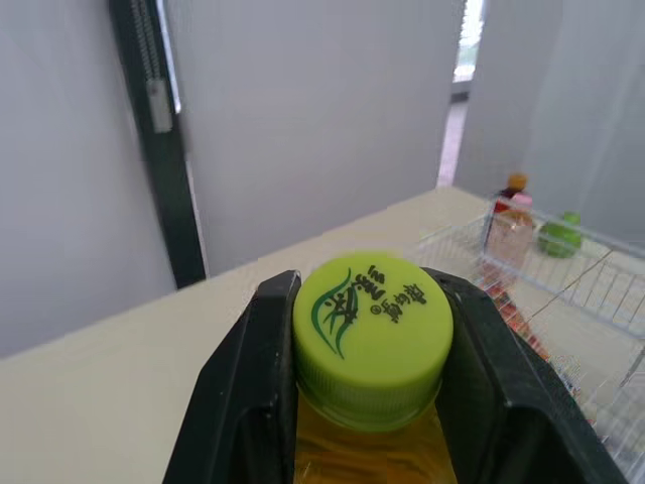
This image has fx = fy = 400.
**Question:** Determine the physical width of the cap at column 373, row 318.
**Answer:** 28 mm.

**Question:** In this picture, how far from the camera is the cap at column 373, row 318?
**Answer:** 74 mm.

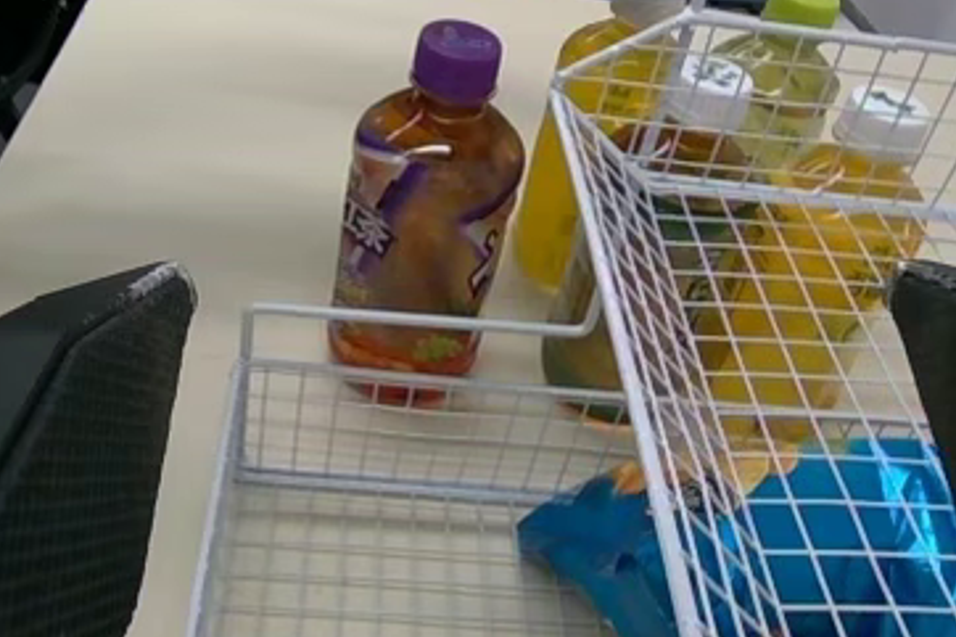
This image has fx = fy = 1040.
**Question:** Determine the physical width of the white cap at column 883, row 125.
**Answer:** 32 mm.

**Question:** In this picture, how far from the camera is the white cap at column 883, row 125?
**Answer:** 356 mm.

